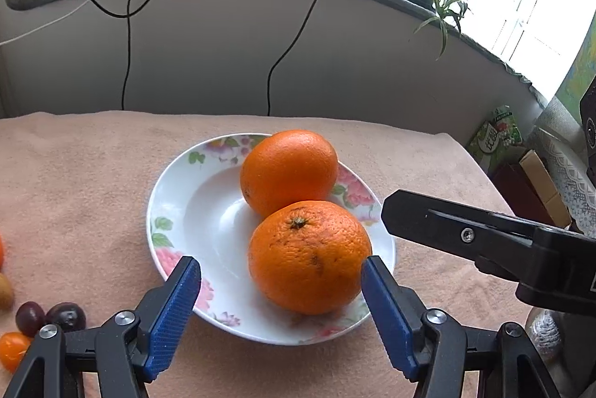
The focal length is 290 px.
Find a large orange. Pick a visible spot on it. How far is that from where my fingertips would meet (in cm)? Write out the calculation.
Where the fingertips would meet: at (280, 260), depth ≈ 13.1 cm
Large orange: at (308, 253), depth ≈ 14.3 cm
Forward = object depth - fingertip depth = 14.3 - 13.1 = 1.2 cm
Right of the fingertips ≈ 1.4 cm
Down from the fingertips ≈ 0.0 cm
Straight-line distance = √(forward² + right² + down²) = √(1.2² + 1.4² + 0.0²) = 1.8 cm
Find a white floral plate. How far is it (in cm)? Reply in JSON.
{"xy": [200, 215], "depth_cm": 20.3}
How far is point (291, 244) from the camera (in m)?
0.15
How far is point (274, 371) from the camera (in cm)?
14.6
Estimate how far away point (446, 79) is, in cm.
54.9
